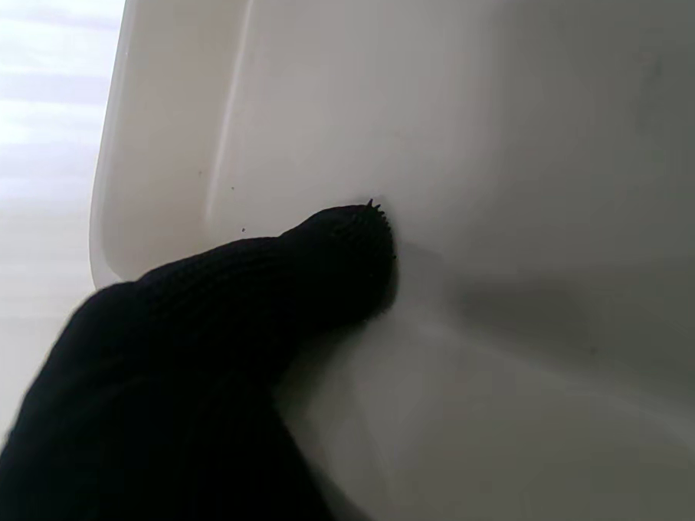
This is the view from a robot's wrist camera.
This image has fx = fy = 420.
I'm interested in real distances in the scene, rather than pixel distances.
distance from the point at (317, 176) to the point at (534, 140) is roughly 2.5 in
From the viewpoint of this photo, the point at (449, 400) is 3.0 in away.
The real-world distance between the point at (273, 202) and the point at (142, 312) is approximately 3.5 in.
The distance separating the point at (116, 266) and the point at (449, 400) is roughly 5.0 in.
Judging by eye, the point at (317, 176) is 5.0 in from the camera.
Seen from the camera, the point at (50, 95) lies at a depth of 9.3 in.
